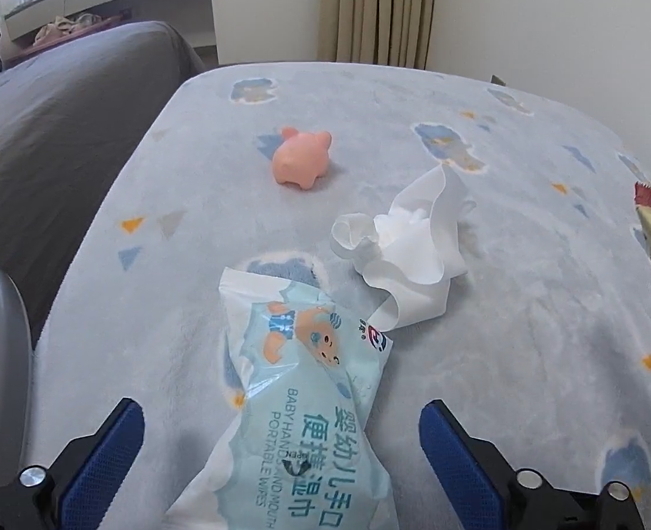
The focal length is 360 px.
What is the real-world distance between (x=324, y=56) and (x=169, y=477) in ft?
6.105

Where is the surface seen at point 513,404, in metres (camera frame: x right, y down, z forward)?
(0.086, 0.059, 0.138)

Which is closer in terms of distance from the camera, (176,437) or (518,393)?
(176,437)

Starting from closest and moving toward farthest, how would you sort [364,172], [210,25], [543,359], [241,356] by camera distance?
1. [241,356]
2. [543,359]
3. [364,172]
4. [210,25]

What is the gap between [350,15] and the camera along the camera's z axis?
1402 mm

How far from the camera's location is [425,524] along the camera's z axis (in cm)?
10.3

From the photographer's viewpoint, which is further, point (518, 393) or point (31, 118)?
point (31, 118)

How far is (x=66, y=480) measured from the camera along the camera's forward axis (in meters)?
0.055

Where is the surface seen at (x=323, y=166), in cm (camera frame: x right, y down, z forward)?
(-0.1, -6.4, 23.0)

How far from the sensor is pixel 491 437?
0.417 feet

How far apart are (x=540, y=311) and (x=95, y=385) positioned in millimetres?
228

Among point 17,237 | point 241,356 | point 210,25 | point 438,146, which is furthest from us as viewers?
point 210,25

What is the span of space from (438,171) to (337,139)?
13.6 centimetres

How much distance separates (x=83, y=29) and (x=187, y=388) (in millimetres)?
2244

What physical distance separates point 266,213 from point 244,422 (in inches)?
5.64

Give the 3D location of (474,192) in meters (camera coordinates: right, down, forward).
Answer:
(0.110, -0.054, 0.246)

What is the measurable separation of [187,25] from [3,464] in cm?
255.0

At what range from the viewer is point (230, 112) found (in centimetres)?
31.5

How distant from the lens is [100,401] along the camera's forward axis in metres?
0.123

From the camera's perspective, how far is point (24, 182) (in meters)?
0.351

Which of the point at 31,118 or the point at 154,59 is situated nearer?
the point at 31,118

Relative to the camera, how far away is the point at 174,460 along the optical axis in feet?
0.367

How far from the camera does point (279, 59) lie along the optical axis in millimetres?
1679
